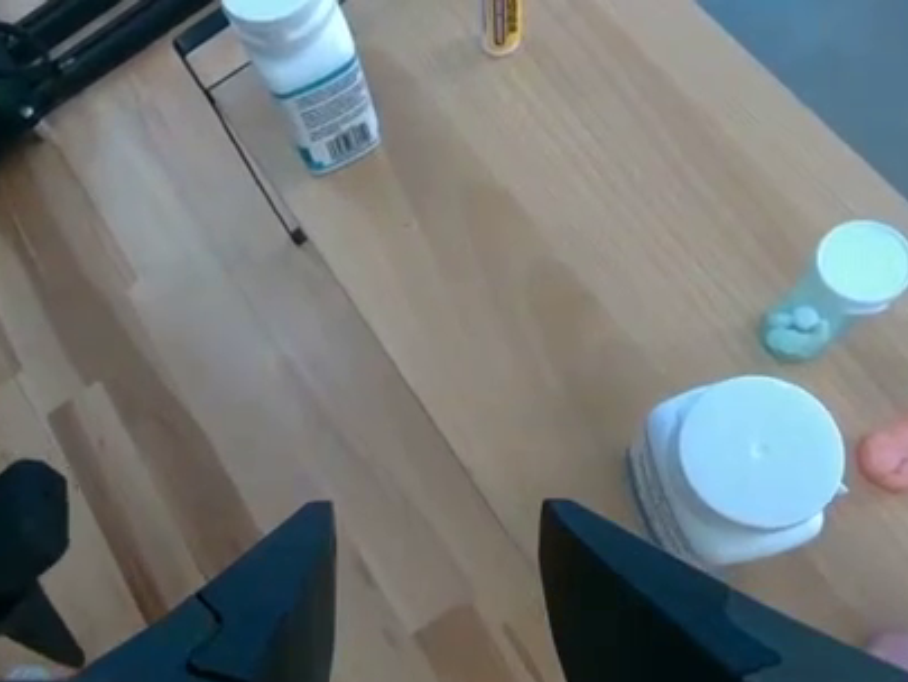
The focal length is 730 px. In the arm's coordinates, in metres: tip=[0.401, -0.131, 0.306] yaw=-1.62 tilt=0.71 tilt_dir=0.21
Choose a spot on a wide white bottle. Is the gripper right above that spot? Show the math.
Wide white bottle: at (745, 467)
Going straight down, the gripper lands at: (517, 615)
Offset right in the picture ≈ 0.065 m
Offset up in the picture ≈ 0.026 m
Picture right, in the arm's axes = (cos(yaw), sin(yaw)) = (cos(-1.62), sin(-1.62)) = (-0.049, -0.999)
Picture up, in the arm's axes = (-sin(yaw), cos(yaw)) = (0.999, -0.049)
Move = offset right × picture right + offset up × picture up = 0.065 × (-0.049, -0.999) + 0.026 × (0.999, -0.049) = (0.023, -0.066) m
Goal = tip + move = (0.401, -0.131) + (0.023, -0.066) = (0.424, -0.197) m
Length of the move = √(0.023² + (-0.066)²) = 0.070 m
Lined up (within 0.02 m)? 0.070 ≥ 0.02, so no
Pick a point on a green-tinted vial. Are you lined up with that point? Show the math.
Green-tinted vial: at (839, 286)
Going straight down, the gripper lands at: (517, 615)
Offset right in the picture ≈ 0.102 m
Offset up in the picture ≈ 0.082 m
Picture right, in the arm's axes = (cos(yaw), sin(yaw)) = (cos(-1.62), sin(-1.62)) = (-0.049, -0.999)
Picture up, in the arm's axes = (-sin(yaw), cos(yaw)) = (0.999, -0.049)
Move = offset right × picture right + offset up × picture up = 0.102 × (-0.049, -0.999) + 0.082 × (0.999, -0.049) = (0.077, -0.106) m
Goal = tip + move = (0.401, -0.131) + (0.077, -0.106) = (0.478, -0.237) m
Length of the move = √(0.077² + (-0.106)²) = 0.131 m
Lined up (within 0.02 m)? 0.131 ≥ 0.02, so no
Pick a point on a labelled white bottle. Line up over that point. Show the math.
Labelled white bottle: at (310, 77)
Going straight down, the gripper lands at: (517, 615)
Offset right in the picture ≈ -0.059 m
Offset up in the picture ≈ 0.181 m
Picture right, in the arm's axes = (cos(yaw), sin(yaw)) = (cos(-1.62), sin(-1.62)) = (-0.049, -0.999)
Picture up, in the arm's axes = (-sin(yaw), cos(yaw)) = (0.999, -0.049)
Move = offset right × picture right + offset up × picture up = -0.059 × (-0.049, -0.999) + 0.181 × (0.999, -0.049) = (0.184, 0.050) m
Goal = tip + move = (0.401, -0.131) + (0.184, 0.050) = (0.585, -0.081) m
Length of the move = √(0.184² + 0.050²) = 0.191 m
Already lined up (within 0.02 m)? 0.191 ≥ 0.02, so no
